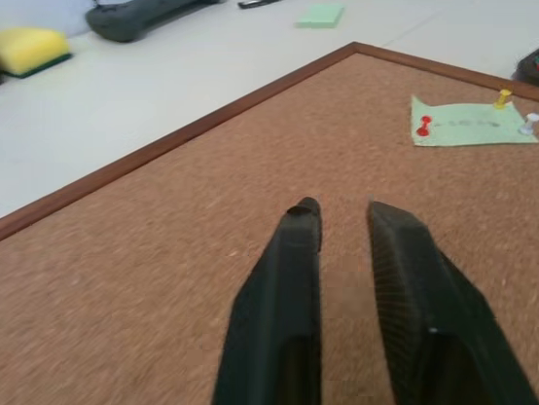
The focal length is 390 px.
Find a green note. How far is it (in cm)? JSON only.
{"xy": [321, 17], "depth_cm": 48.7}
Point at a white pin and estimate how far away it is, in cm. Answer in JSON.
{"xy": [532, 117], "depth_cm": 23.7}
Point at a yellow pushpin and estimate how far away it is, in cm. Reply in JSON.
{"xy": [500, 104], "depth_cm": 26.9}
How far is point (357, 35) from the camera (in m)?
0.432
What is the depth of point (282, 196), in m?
0.218
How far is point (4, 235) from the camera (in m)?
0.211
